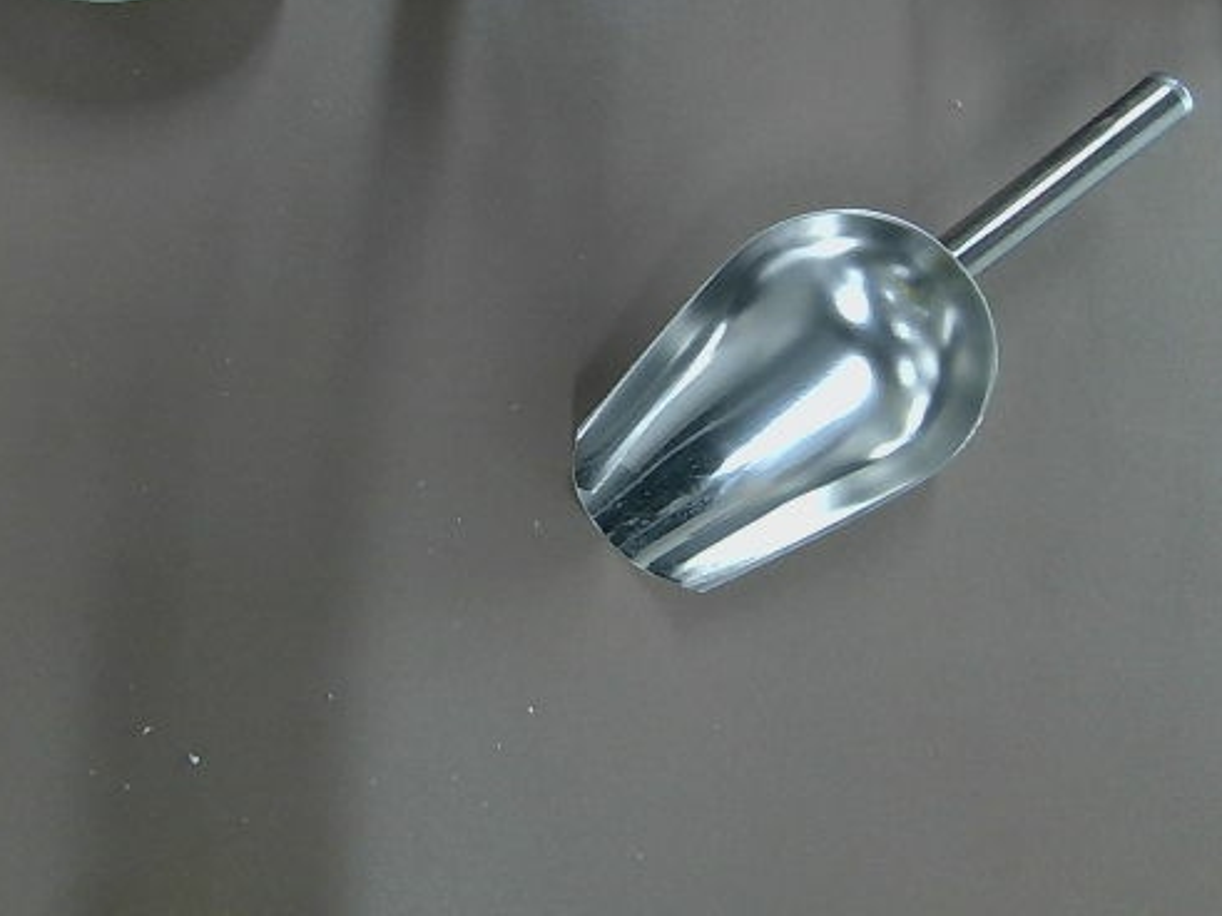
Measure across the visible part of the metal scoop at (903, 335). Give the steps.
True span ≈ 9.1 cm
Endpoints: (838, 209), (963, 449)
Span in pixels = √((963 − 838)² + (449 − 209)²) = 271 px
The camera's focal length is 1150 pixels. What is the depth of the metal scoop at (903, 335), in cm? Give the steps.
Depth = focal length × true span / span in pixels = 1150 × 9.1 / 271 = 38.6 cm
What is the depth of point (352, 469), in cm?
41.4
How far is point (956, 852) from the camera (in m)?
0.396
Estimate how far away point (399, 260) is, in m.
0.424
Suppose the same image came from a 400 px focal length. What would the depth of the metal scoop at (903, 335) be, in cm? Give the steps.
Depth = focal length × true span / span in pixels = 400 × 9.1 / 271 = 13.4 cm
